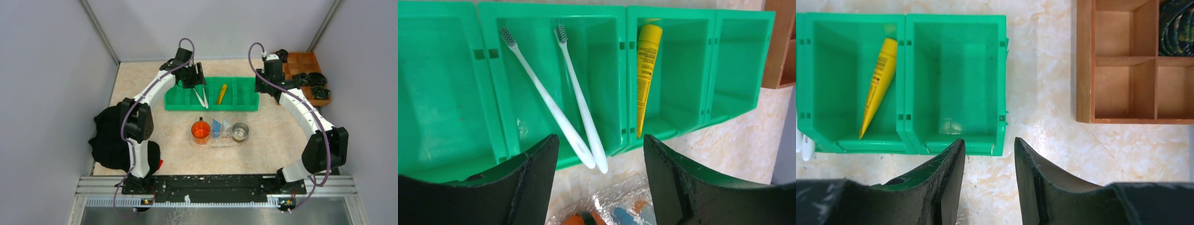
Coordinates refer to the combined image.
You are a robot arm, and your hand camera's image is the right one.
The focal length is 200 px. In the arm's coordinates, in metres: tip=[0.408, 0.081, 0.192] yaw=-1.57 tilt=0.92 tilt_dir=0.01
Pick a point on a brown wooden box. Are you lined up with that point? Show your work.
Brown wooden box: at (1084, 70)
Spot straight below the gripper: (993, 132)
Error right in the picture ~ 0.131 m
Error up in the picture ~ 0.090 m
Picture right, in the arm's axes = (cos(yaw), sin(yaw)) = (cos(-1.57), sin(-1.57)) = (0.001, -1.000)
Picture up, in the arm's axes = (-sin(yaw), cos(yaw)) = (1.000, 0.001)
Move = error right * picture right + error up * picture up = 0.131 * (0.001, -1.000) + 0.090 * (1.000, 0.001) = (0.090, -0.131) m
Goal = tip + move = (0.408, 0.081) + (0.090, -0.131) = (0.498, -0.050) m
Distance to move = sqrt(0.090**2 + (-0.131)**2) = 0.159 m
Lined up (within 0.02 m)? 0.159 >= 0.02, so no
